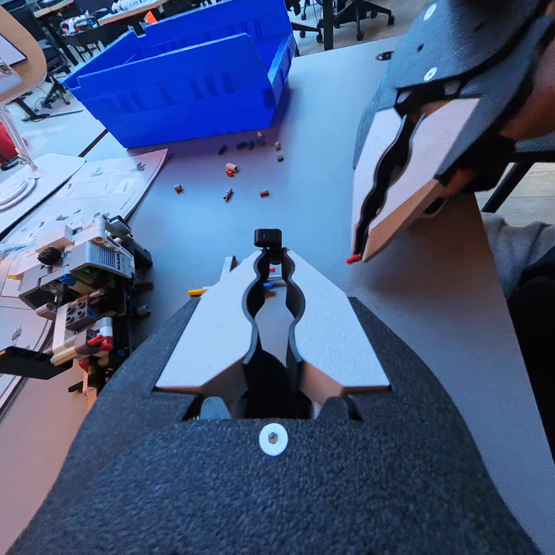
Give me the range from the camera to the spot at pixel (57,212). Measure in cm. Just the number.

33.4

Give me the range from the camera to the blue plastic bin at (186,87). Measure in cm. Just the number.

30.1

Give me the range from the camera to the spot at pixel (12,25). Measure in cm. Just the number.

30.9

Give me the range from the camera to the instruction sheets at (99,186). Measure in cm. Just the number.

35.1

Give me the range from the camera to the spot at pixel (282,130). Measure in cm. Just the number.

32.8

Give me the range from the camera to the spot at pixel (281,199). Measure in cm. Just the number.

25.3

